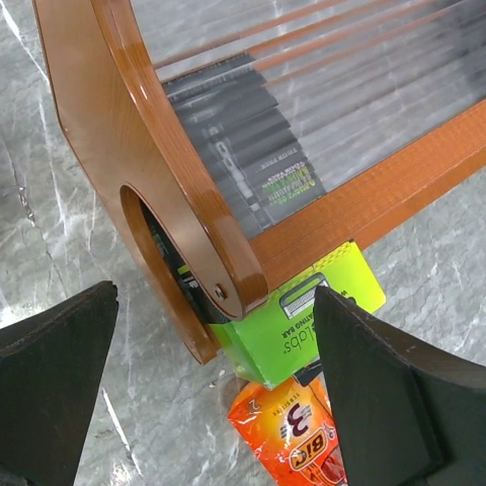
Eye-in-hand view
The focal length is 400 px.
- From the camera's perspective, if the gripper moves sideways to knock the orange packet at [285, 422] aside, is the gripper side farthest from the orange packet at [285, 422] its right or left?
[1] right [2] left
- 2
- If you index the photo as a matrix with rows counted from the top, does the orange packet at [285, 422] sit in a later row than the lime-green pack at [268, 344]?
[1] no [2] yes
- 2
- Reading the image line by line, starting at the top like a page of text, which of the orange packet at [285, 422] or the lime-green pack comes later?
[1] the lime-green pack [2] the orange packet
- 2
